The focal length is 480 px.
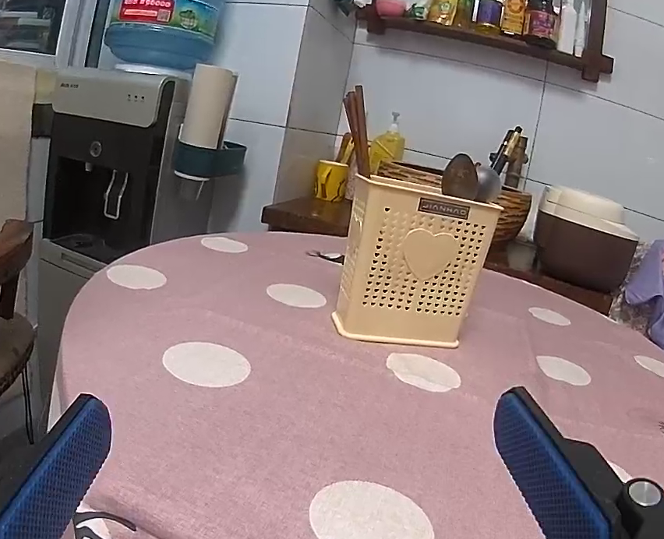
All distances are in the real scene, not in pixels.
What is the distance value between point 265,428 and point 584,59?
4.308ft

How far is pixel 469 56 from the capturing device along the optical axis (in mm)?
1280

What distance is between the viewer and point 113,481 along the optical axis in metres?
0.222

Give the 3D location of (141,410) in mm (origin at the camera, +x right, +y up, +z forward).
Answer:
(-124, -94, 288)

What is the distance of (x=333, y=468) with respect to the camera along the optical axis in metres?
0.277

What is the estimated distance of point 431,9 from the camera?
1.200 metres

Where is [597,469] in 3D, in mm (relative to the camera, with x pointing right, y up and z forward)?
(51, -38, 75)

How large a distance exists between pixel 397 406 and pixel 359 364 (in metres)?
0.069

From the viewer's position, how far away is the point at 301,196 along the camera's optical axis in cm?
127.7

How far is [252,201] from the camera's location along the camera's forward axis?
1.140 meters

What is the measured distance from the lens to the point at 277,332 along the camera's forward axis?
0.448 m

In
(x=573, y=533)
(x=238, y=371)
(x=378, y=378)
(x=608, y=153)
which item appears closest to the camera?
(x=573, y=533)

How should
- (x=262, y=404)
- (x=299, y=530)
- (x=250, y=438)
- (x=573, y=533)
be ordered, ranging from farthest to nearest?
(x=262, y=404) → (x=250, y=438) → (x=299, y=530) → (x=573, y=533)

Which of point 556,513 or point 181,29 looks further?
point 181,29

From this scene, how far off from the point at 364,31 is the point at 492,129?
1.616ft

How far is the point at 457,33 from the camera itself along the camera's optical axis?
4.003ft

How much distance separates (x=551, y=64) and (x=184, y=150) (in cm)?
106.1

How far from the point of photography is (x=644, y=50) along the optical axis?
1108 millimetres

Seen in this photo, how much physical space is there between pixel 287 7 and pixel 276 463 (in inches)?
41.00

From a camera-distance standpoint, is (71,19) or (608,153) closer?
(71,19)

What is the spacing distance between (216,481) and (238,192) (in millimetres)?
967

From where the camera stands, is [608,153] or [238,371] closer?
[238,371]

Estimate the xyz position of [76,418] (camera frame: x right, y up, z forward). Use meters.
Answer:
(-0.055, -0.033, 0.089)
